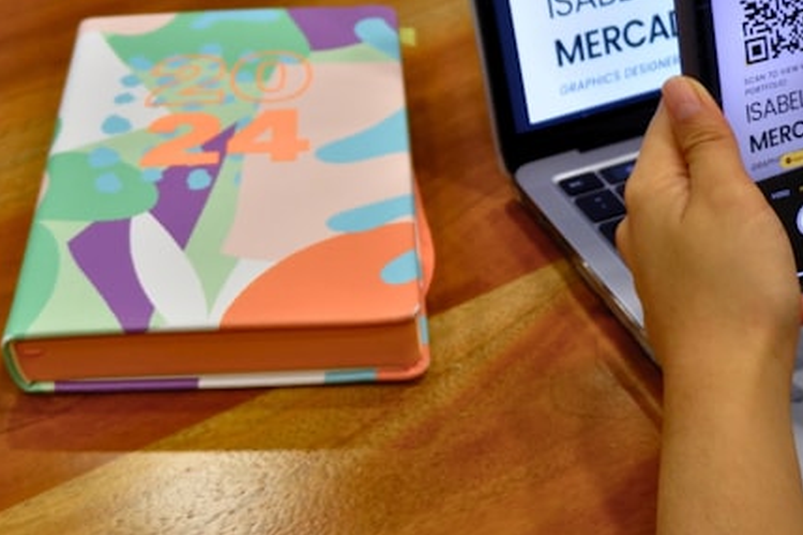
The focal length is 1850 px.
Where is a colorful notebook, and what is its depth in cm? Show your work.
Location: (226, 209)
Endpoints: (8, 366), (402, 81)
Span in pixels = sqrt((402 - 8)^2 + (366 - 81)^2) = 486 px
True span ≈ 17.3 cm
Depth = focal length * true span / span in pixels = 1850 * 17.3 / 486 = 65.9 cm
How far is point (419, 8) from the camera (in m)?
0.82
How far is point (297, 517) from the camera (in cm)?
58.6
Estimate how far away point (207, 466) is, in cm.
60.0
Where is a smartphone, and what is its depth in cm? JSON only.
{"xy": [798, 21], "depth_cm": 61.4}
